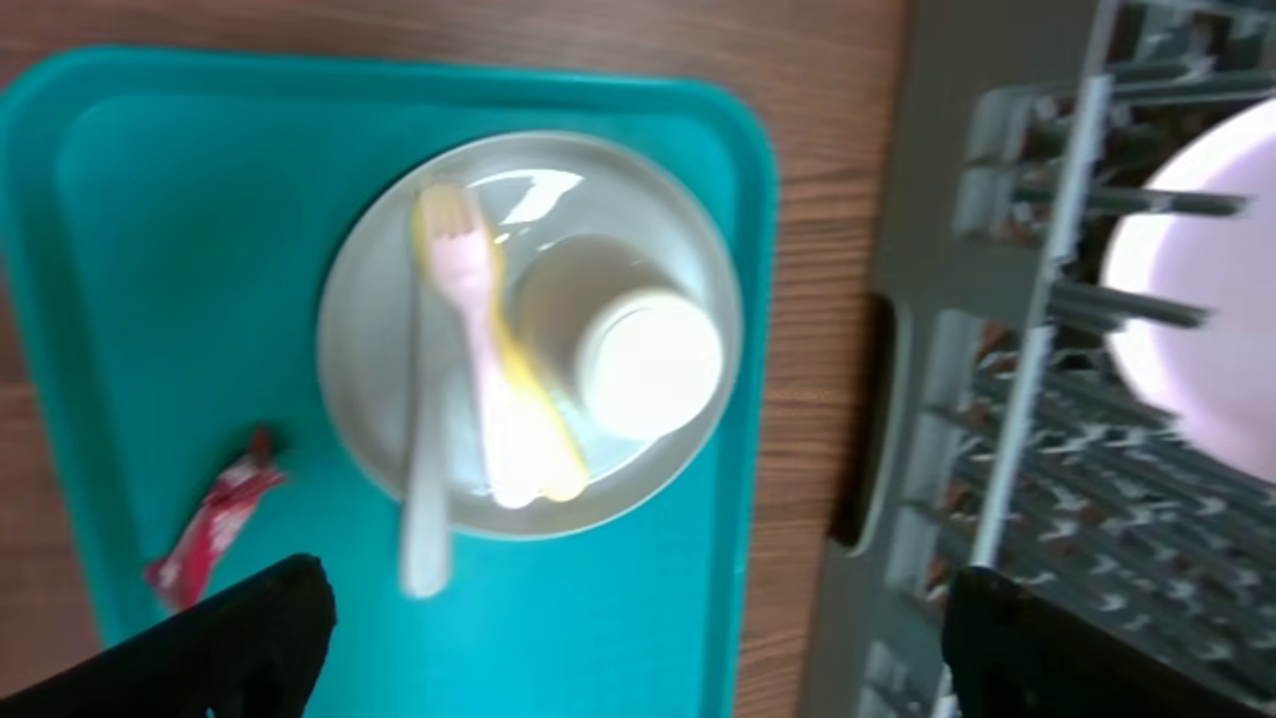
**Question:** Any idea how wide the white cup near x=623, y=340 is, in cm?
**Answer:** Roughly 5.4 centimetres

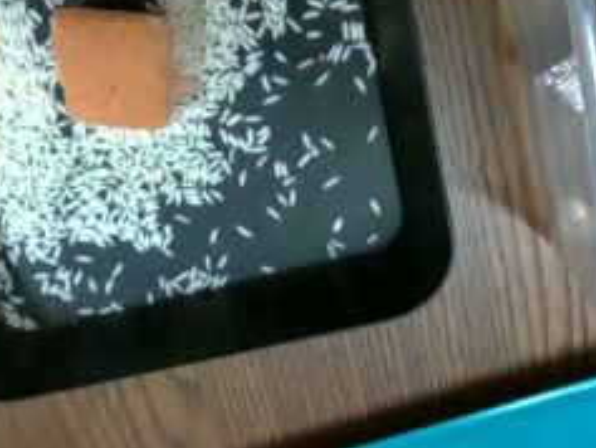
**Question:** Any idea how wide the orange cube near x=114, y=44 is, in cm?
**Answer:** Roughly 3.7 centimetres

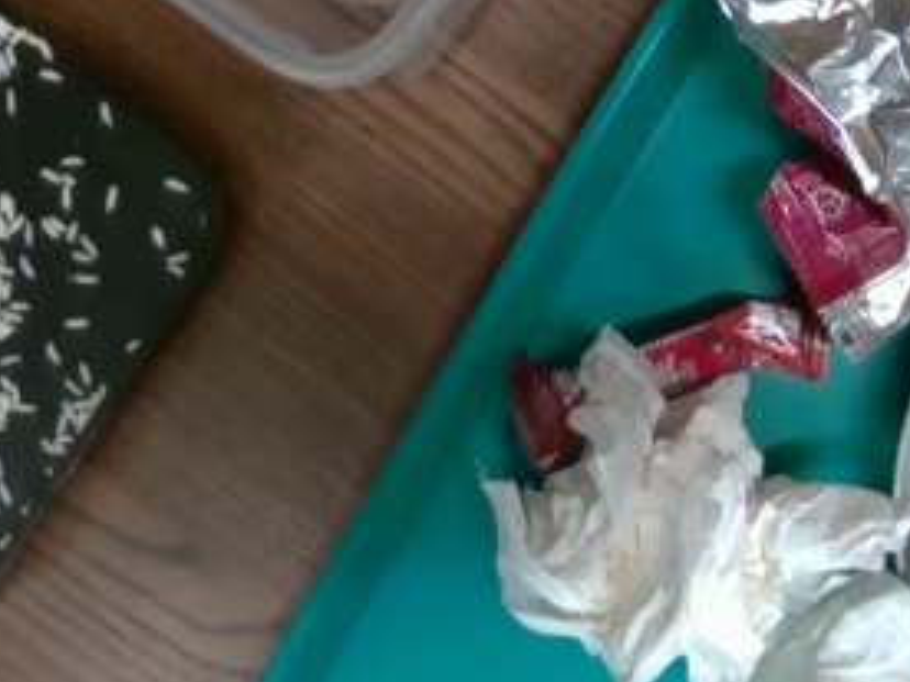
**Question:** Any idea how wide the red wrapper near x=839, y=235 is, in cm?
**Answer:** Roughly 2.1 centimetres

